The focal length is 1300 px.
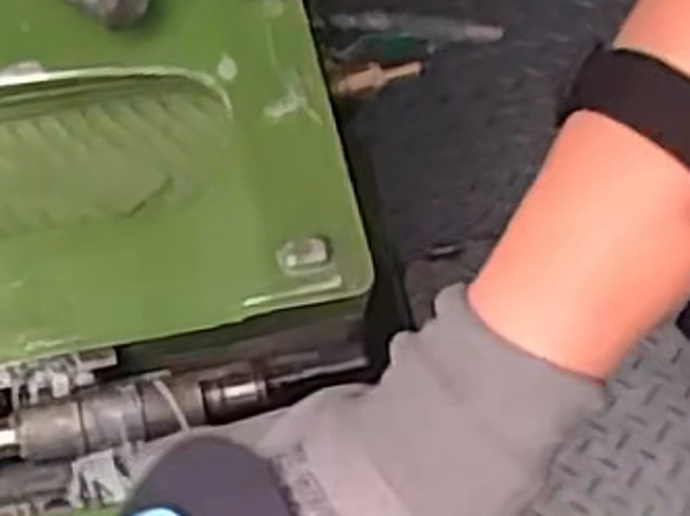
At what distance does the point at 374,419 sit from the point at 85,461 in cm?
16.3

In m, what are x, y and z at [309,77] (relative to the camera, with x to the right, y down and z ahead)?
(-0.017, -0.081, 0.605)

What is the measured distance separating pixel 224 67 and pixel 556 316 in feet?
0.888

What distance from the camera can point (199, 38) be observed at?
2.019 ft

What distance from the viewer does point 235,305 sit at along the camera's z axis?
1.824 feet

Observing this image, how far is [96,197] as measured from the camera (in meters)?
0.628

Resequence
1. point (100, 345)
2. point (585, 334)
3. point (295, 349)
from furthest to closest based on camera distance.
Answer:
point (295, 349) > point (100, 345) > point (585, 334)

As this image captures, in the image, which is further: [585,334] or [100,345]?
[100,345]

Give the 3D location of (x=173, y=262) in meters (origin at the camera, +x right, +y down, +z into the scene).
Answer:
(-0.075, 0.002, 0.562)

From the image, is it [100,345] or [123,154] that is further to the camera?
[123,154]

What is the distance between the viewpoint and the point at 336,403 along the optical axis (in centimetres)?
41.8

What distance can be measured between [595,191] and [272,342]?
0.740 feet

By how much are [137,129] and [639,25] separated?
300mm

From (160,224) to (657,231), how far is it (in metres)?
0.248

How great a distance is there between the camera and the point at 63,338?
543 millimetres

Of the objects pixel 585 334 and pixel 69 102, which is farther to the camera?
pixel 69 102

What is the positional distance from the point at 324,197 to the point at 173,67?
0.103 metres

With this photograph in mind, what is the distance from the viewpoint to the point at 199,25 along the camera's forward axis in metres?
0.617

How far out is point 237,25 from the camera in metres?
0.618

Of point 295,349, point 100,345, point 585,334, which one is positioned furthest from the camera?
point 295,349

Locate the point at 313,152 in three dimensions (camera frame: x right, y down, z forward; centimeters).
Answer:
(-1.5, -4.7, 59.0)

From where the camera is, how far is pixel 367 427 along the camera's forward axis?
40.7 cm

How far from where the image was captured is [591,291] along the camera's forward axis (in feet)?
1.291
